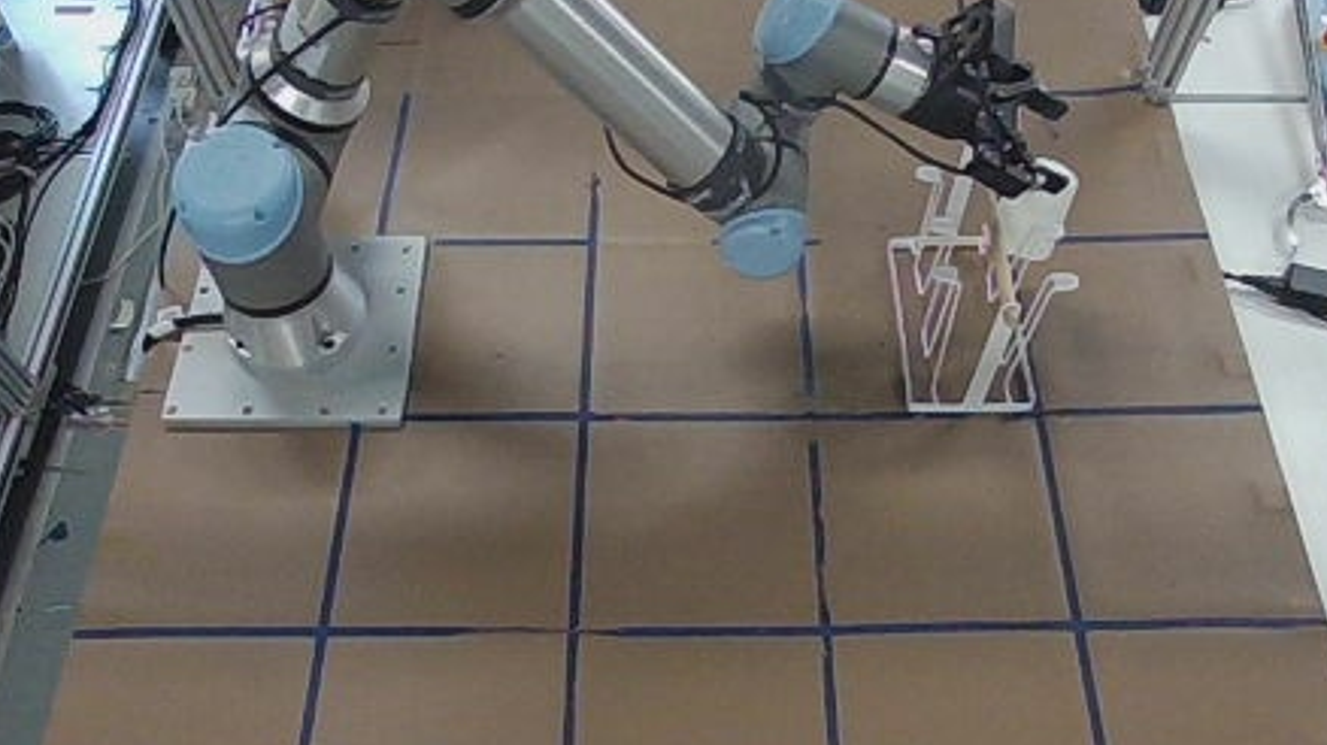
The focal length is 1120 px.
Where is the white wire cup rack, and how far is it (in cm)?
(961, 349), 120.7 cm
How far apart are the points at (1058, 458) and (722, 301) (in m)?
0.401
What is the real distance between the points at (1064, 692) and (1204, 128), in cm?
87.3
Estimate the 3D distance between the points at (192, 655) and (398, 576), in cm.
20.1
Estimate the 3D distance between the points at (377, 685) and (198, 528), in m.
0.260
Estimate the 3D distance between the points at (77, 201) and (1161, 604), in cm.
212.6
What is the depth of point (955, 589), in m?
1.081
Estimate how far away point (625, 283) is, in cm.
126.9
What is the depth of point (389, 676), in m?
1.041
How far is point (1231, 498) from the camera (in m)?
1.124
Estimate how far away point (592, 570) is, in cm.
109.3
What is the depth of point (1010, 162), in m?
1.014
